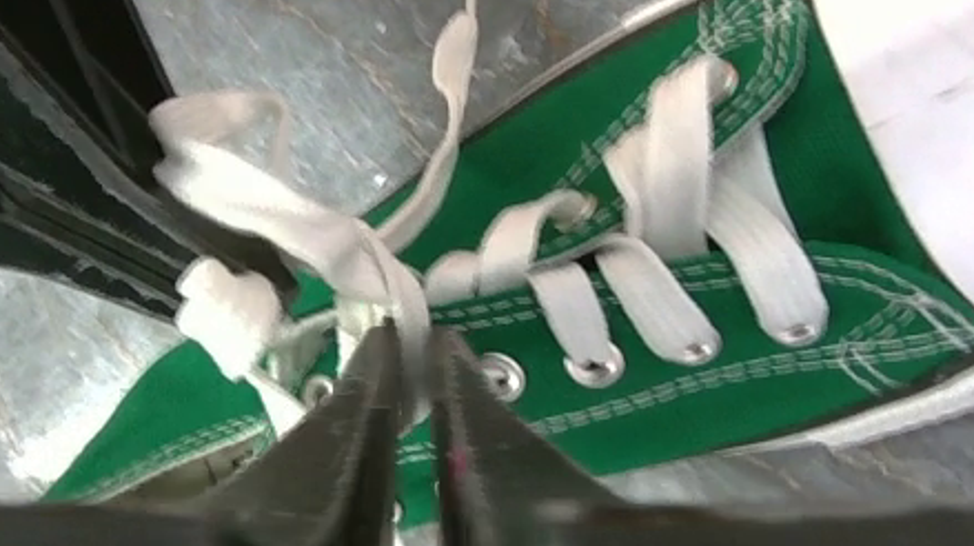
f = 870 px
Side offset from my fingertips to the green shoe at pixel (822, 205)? right by 2.7 inches
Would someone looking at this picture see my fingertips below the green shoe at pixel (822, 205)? yes
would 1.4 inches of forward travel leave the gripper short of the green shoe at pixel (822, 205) no
